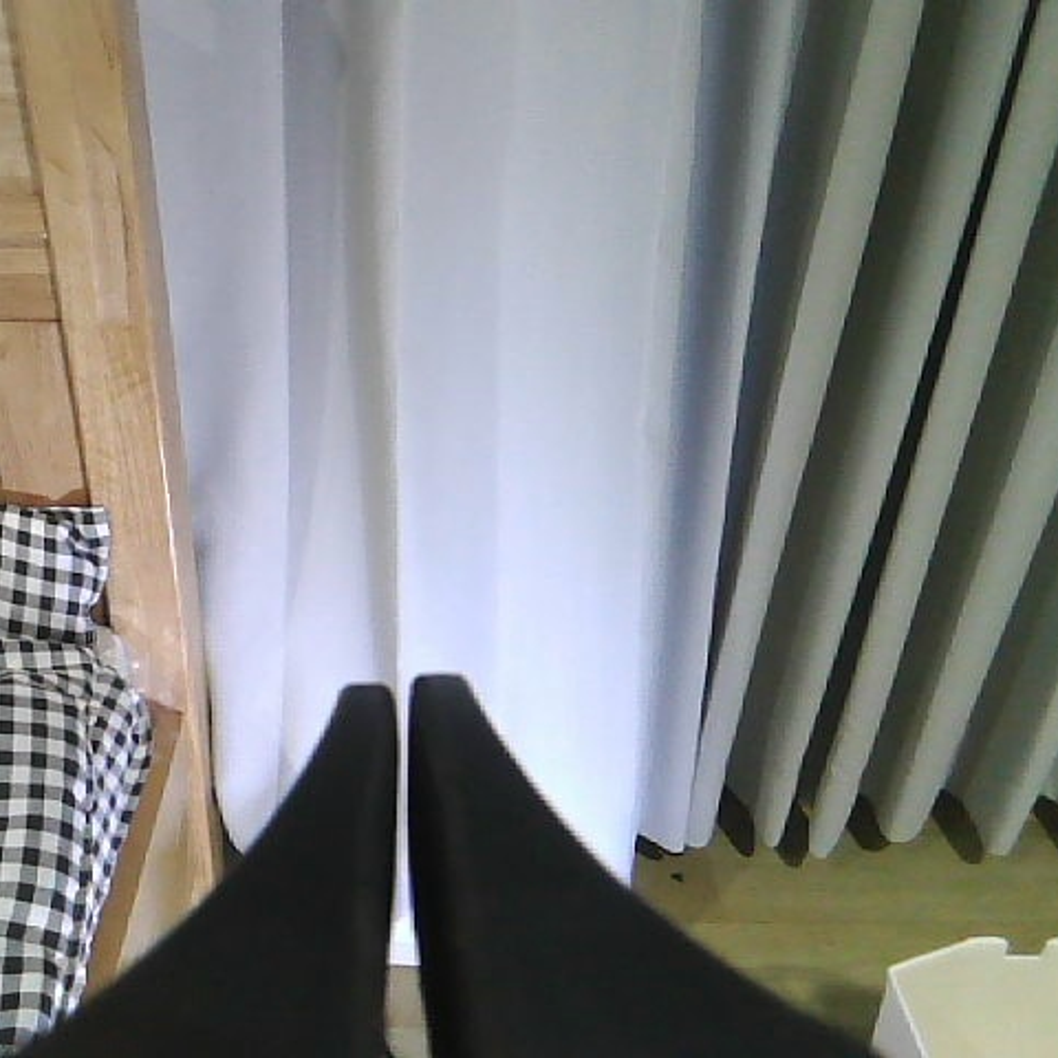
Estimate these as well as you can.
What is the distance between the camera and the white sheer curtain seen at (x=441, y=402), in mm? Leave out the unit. 868
